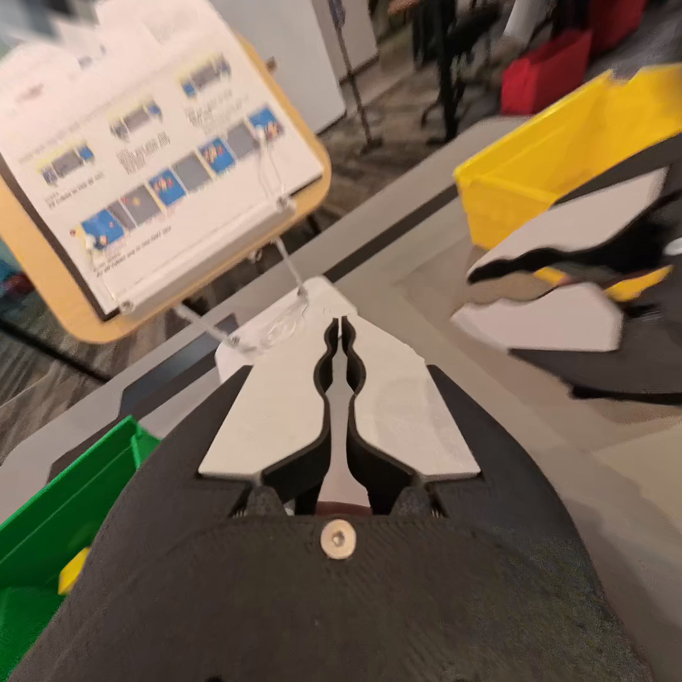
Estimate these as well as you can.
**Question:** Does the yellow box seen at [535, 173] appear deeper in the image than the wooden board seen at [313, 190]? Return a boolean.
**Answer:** true

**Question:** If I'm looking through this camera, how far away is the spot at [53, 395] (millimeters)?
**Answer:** About 2278 millimeters.

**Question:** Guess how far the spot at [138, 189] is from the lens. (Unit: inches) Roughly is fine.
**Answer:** Roughly 12 inches.

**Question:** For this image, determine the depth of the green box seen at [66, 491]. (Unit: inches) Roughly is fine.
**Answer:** About 11 inches from the camera.

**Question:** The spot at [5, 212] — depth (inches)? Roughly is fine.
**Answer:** I'd estimate 12 inches.

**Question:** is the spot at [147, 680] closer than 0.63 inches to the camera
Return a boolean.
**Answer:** false

